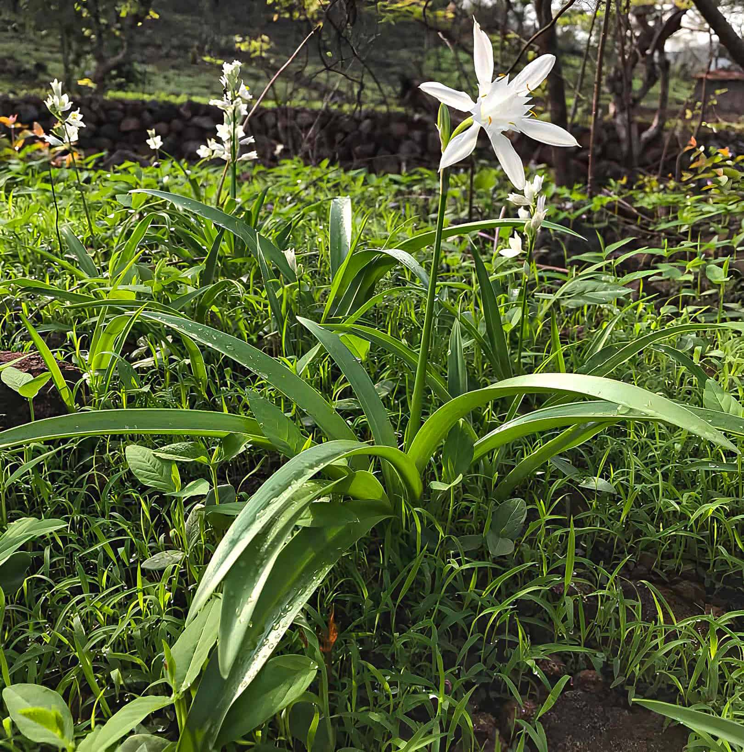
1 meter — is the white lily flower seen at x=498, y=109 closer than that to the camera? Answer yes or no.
yes

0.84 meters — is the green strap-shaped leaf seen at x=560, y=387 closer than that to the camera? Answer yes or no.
yes

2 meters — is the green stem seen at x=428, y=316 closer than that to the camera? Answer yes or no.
yes

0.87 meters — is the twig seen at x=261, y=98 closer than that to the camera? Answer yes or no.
no

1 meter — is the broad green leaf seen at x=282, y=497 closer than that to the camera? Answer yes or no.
yes

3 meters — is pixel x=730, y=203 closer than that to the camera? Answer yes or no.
yes

